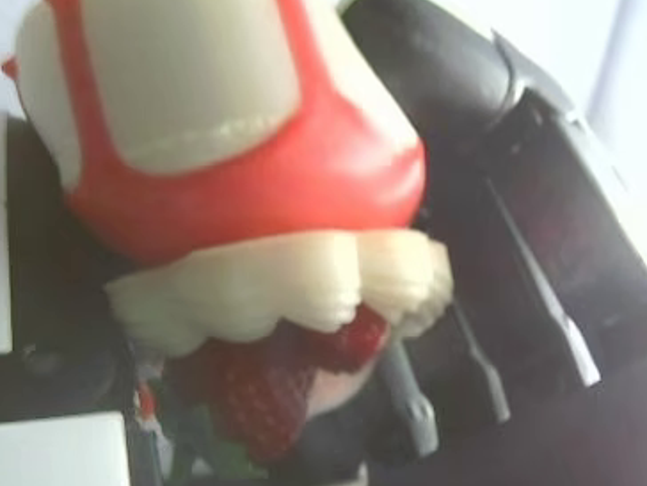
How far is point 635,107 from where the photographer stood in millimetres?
405

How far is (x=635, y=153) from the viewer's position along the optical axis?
1.420 ft

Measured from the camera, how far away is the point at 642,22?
0.351m

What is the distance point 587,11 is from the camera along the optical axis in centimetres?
33.9
